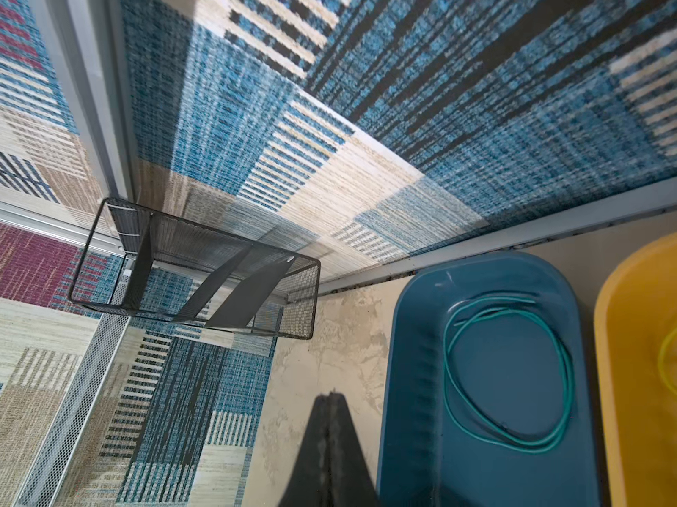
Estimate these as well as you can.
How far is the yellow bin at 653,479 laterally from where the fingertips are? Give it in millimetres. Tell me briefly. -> Roughly 170 mm right for the yellow bin at 653,479.
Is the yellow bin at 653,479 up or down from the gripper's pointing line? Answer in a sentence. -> In the gripper frame, pointing straight at the yellow bin at 653,479 requires the gripper to move down.
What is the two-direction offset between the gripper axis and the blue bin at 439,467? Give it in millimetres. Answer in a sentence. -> Aligning the claw with the blue bin at 439,467 in the end effector's frame takes 111 mm right and 218 mm down.
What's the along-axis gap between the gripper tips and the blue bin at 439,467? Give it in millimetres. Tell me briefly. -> 98 mm along the approach axis.
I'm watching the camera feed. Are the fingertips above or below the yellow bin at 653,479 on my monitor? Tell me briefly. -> The fingertips appear above the yellow bin at 653,479 in the image.
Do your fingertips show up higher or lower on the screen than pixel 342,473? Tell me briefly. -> In the image, the fingertips appear higher than pixel 342,473.
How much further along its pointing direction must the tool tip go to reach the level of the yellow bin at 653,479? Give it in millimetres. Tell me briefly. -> Around 19 mm to go.
